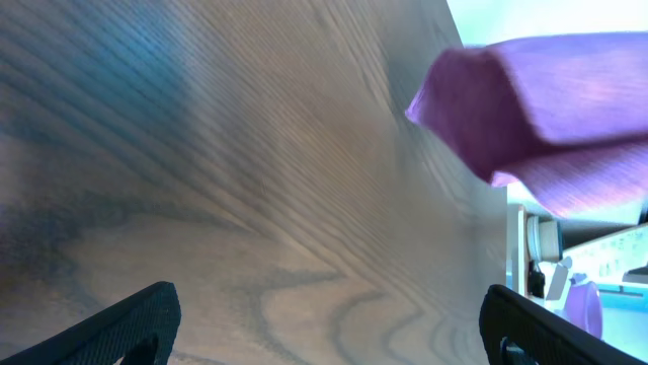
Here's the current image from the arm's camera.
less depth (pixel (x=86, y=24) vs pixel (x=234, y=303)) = pixel (x=86, y=24)
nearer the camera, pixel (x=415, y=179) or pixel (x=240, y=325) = pixel (x=240, y=325)
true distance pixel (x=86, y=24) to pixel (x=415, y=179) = 36.0 cm
